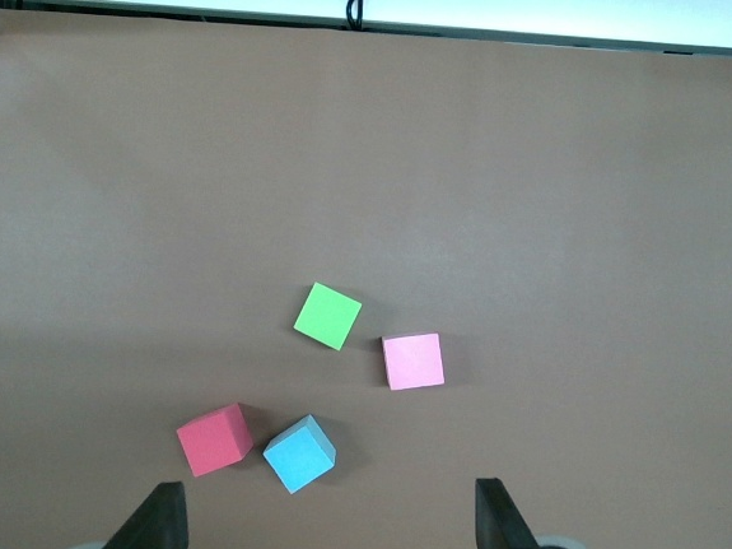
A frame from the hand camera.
Operator: In a NumPy image array indexed as img[row, col] with row 0 at the top, is the row index of the blue block located at (x=301, y=452) larger than that of the green block located at (x=329, y=312)?
a. no
b. yes
Robot: b.
Operator: After rotating the image 360 degrees, does the green block located at (x=329, y=312) appear to the left of the pink block located at (x=215, y=440)?
a. yes
b. no
Robot: b.
Operator: Which border of the frame, left or right, lies furthest from the pink block located at (x=215, y=440)?
a. right
b. left
Robot: a.
